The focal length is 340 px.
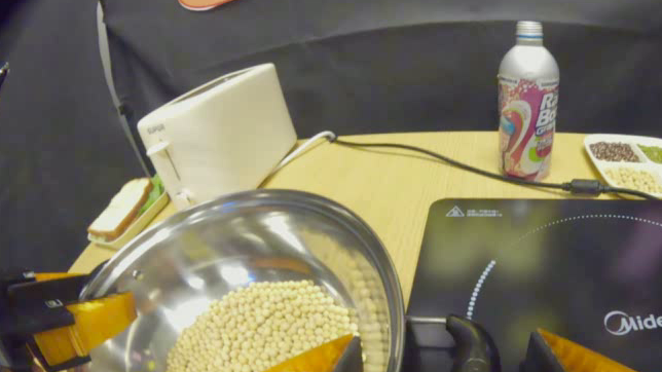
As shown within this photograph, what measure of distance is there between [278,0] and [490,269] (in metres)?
0.639

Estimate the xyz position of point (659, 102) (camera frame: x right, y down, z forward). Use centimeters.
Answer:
(58.2, -21.0, 36.9)

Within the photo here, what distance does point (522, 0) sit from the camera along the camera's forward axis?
1.362 ft

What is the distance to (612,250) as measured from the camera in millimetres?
155

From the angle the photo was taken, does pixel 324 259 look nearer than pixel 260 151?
Yes

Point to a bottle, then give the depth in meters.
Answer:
(527, 103), 0.277 meters

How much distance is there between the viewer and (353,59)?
0.588 m

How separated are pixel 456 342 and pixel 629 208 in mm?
193

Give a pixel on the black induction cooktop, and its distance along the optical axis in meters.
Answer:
(632,291), 0.124 meters

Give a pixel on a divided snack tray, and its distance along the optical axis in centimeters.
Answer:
(648, 162), 26.0 centimeters

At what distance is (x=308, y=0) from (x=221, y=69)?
0.753 feet

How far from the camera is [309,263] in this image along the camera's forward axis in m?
0.247

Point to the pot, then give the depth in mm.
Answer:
(242, 291), 265 mm

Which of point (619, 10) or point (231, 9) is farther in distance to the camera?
point (231, 9)

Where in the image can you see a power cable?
(437, 157)

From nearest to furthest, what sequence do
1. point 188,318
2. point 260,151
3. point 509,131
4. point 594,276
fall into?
point 594,276
point 188,318
point 509,131
point 260,151

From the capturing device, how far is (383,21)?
53.4 cm

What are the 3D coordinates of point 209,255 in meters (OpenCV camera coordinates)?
(-0.116, 0.066, 0.285)

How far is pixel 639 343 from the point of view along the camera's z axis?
95 mm

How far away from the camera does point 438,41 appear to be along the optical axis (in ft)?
1.702

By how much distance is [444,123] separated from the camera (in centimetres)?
59.6

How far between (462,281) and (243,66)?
628 millimetres
